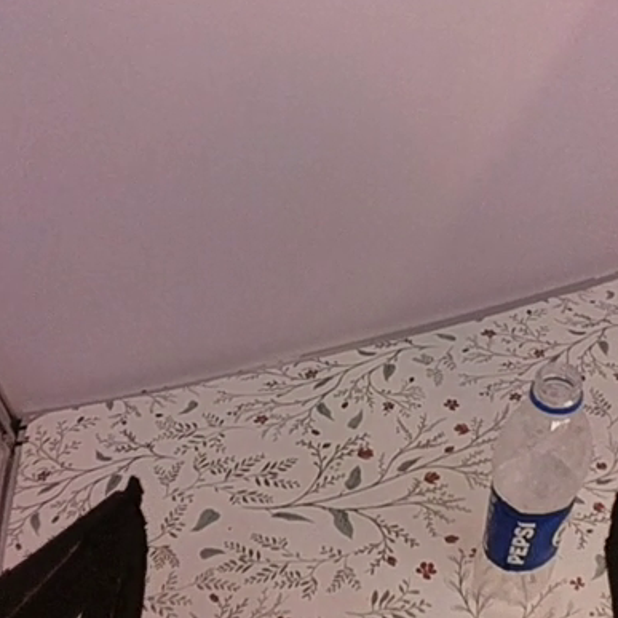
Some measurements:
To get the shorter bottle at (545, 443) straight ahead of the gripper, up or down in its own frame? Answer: down
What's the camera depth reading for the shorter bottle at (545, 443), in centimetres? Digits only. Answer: 28.2
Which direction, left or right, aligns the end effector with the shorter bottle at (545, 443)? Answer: right
